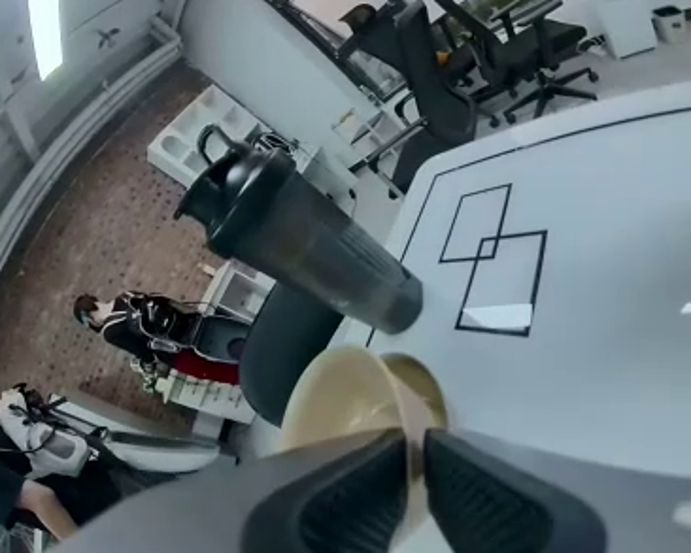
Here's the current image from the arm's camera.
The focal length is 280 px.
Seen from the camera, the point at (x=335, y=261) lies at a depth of 220 millimeters.
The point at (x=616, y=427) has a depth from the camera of 100 millimeters.
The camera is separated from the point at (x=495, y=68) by 1164 millimeters.
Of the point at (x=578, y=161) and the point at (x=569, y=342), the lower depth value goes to the point at (x=569, y=342).
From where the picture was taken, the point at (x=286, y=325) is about 671 millimeters away.
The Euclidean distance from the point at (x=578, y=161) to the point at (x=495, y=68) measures 1478 millimeters.
